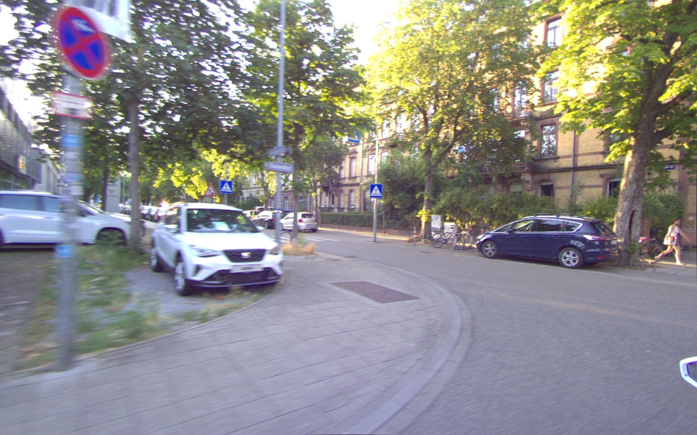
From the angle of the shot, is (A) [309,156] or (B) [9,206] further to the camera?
(A) [309,156]

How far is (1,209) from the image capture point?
8.99m

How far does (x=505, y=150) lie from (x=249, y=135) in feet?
42.9

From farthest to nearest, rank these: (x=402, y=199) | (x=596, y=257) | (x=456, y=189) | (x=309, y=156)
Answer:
1. (x=309, y=156)
2. (x=402, y=199)
3. (x=456, y=189)
4. (x=596, y=257)

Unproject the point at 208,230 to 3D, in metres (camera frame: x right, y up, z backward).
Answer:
(-2.53, -0.17, -6.34)

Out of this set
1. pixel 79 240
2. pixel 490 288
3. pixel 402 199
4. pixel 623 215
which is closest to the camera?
pixel 490 288

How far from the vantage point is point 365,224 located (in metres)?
27.9

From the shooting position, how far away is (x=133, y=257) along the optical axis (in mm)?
8886

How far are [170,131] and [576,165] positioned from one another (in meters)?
22.7

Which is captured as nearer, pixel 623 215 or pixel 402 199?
pixel 623 215

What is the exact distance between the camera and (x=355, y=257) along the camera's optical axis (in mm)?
12193

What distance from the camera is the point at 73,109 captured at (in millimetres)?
3170

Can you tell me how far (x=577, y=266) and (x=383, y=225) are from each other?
15549mm

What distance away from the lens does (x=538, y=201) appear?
17.9 metres

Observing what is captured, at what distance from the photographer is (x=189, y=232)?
612cm

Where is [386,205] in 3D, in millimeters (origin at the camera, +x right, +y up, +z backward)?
(2553, 1005, -25914)

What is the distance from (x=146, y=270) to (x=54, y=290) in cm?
190

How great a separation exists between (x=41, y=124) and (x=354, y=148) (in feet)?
108

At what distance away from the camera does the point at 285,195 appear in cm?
5500

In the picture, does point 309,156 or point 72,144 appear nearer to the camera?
point 72,144

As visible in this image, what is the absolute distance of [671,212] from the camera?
49.0 ft

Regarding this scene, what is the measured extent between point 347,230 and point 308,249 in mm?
12499

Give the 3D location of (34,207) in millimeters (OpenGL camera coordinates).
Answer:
(-8342, 326, -9415)
